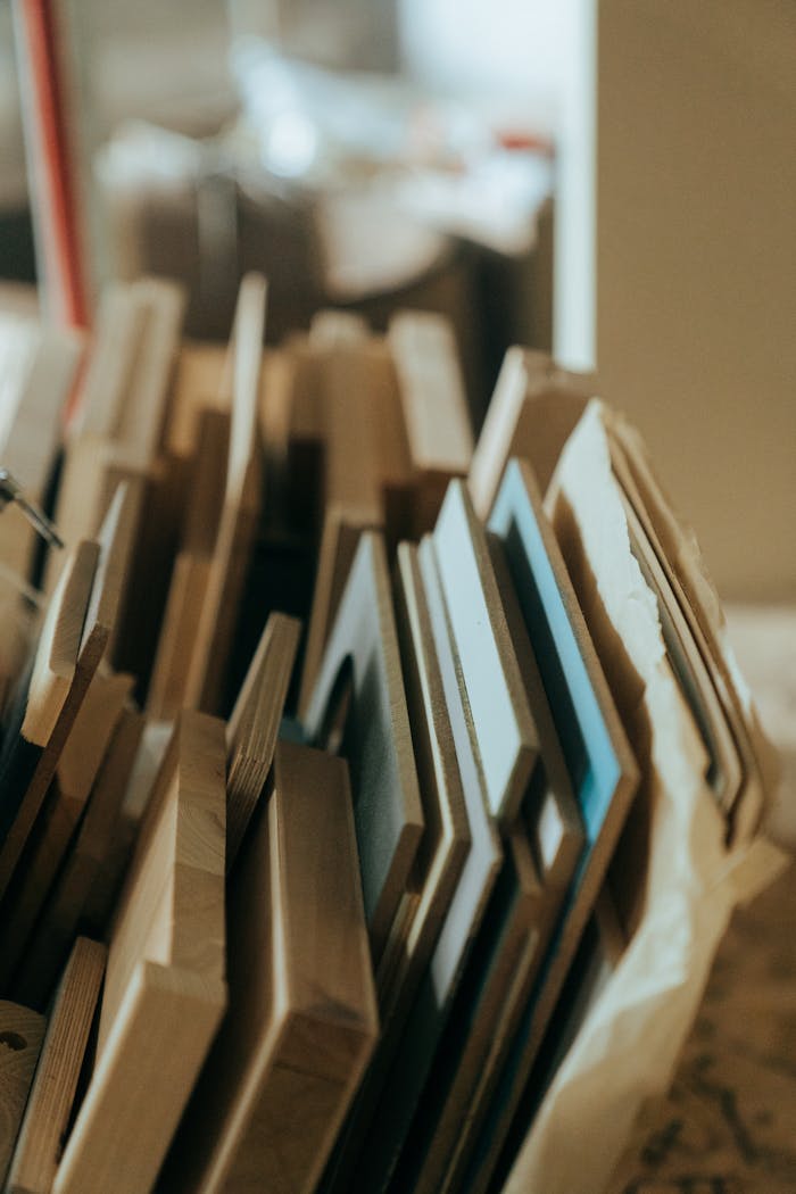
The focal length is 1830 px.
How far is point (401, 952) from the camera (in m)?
0.546
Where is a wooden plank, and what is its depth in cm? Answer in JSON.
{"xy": [233, 506], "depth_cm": 74.5}
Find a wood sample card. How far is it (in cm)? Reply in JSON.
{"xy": [374, 737], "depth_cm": 58.9}
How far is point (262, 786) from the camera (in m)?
0.572
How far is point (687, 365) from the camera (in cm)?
84.4
